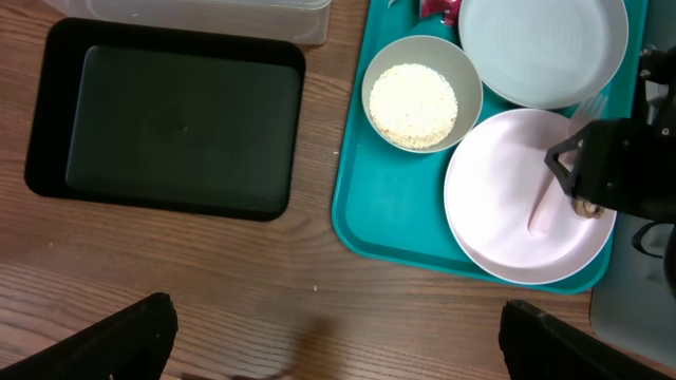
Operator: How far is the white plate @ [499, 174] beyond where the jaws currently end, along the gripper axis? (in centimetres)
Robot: 27.8 cm
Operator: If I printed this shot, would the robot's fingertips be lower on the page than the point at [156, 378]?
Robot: No
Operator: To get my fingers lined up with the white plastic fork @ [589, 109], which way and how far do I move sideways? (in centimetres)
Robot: Right 27.9 cm
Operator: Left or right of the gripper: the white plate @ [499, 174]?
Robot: Right
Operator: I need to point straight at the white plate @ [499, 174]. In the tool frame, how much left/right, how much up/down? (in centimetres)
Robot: Right 17.7 cm, down 7.9 cm
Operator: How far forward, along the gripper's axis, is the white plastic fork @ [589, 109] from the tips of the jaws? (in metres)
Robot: 0.310 m
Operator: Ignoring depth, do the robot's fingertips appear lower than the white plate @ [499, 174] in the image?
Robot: Yes
